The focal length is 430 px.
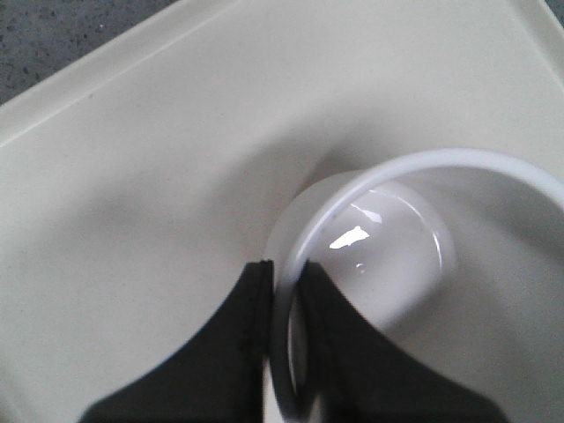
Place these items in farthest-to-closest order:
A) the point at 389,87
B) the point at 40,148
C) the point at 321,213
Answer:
the point at 389,87 > the point at 40,148 > the point at 321,213

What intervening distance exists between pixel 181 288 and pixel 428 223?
110 millimetres

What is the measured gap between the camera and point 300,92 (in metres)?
0.202

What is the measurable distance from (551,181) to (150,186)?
149 millimetres

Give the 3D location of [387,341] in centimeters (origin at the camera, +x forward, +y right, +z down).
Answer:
(8.0, 1.9, 2.8)

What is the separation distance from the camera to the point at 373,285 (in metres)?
0.188

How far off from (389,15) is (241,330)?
17.8 centimetres

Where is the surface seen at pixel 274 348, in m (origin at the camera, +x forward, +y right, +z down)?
(0.105, -0.002, 0.038)

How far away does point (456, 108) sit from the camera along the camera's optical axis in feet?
0.687

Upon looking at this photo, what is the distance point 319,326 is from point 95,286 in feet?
0.434

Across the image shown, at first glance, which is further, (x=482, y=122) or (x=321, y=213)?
(x=482, y=122)

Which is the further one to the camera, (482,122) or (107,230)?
(482,122)

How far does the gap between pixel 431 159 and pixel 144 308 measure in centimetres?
13.7

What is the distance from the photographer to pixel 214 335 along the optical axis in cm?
8.1

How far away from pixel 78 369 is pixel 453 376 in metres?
0.149

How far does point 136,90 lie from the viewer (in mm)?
192

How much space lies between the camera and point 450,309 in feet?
0.579

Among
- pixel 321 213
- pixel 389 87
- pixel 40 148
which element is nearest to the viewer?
pixel 321 213

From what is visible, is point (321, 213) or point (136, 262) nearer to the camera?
point (321, 213)

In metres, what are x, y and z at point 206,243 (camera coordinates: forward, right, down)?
(0.192, -0.034, 0.023)

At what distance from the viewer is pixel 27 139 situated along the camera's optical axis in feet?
0.608

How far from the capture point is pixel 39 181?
18.5 centimetres

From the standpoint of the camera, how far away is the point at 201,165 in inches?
7.63
